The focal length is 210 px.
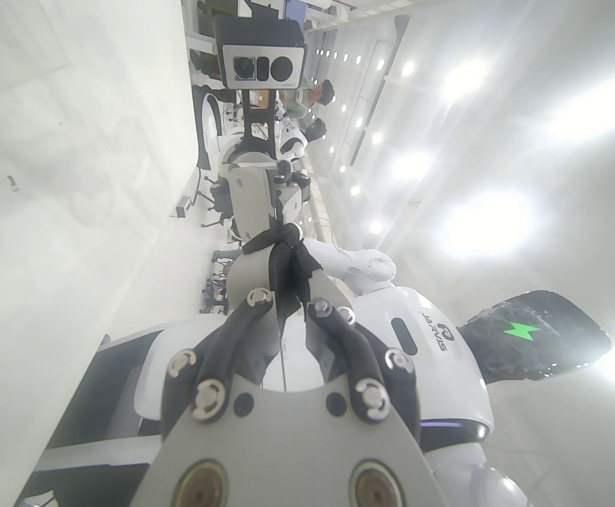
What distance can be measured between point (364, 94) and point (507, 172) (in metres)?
4.008

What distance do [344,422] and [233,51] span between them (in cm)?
21.7

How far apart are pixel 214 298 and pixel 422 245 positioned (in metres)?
4.390

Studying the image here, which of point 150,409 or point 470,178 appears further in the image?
point 470,178

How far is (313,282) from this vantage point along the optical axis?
109mm

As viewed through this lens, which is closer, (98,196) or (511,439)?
(98,196)

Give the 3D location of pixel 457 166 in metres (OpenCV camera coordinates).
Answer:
(3.030, -1.590, 4.009)

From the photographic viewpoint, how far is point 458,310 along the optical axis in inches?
155.27

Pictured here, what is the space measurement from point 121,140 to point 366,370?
39.6 centimetres

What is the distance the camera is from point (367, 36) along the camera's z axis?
5301mm

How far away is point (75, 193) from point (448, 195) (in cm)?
510.1

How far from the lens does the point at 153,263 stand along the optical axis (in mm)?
1847

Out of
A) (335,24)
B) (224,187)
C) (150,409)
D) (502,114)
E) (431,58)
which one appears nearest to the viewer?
(224,187)

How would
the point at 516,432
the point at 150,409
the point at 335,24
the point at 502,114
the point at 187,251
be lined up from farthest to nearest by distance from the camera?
1. the point at 335,24
2. the point at 502,114
3. the point at 516,432
4. the point at 187,251
5. the point at 150,409

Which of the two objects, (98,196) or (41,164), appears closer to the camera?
(41,164)

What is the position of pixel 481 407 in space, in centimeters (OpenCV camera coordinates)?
(30.6, 25.6, 35.3)

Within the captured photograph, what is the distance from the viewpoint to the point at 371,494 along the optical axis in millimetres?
45

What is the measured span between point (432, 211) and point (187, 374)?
519.3 cm

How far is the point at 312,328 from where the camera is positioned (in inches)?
3.52

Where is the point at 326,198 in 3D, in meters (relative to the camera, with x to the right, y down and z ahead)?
(0.967, -1.664, 6.614)

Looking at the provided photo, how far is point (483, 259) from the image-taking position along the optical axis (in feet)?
11.936

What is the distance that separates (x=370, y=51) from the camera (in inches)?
207.27

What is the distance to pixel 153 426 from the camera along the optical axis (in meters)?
0.365
